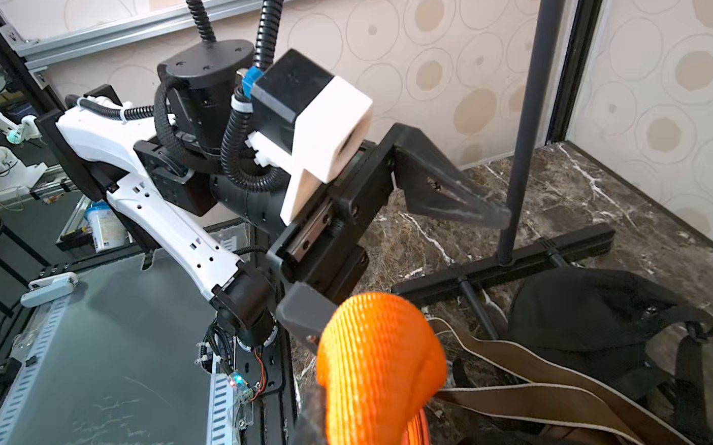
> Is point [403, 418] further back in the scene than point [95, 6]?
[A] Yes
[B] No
B
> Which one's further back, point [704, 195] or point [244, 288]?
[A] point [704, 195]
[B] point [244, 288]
A
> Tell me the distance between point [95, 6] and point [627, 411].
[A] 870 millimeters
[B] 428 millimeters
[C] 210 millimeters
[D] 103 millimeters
A
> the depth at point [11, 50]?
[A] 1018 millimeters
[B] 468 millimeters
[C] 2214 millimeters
B
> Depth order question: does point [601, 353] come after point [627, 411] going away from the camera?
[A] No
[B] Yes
B
